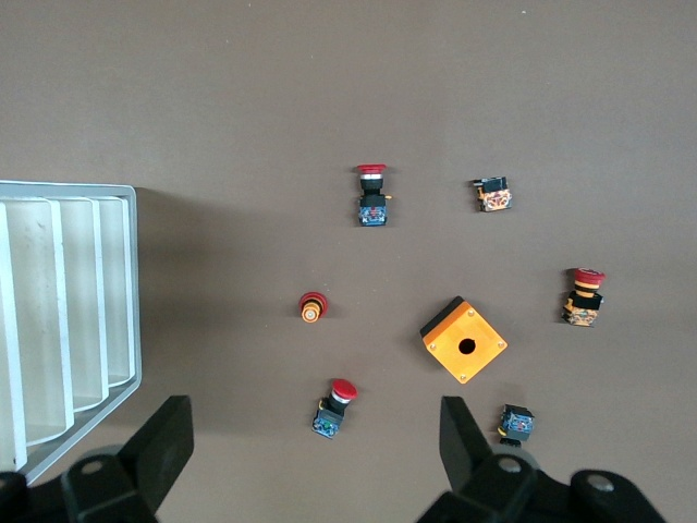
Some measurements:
Query: Kindly provide the distance between the red-capped button at pixel (335, 405) and the spot at pixel (224, 65). Use centimetres.
Result: 47.3
Query: Please report the distance between the lens and the red-capped button at pixel (335, 405). Use centimetres.
Result: 58.6
Query: Say the depth of the spot at pixel (246, 121). Use centimetres.
Result: 54.6
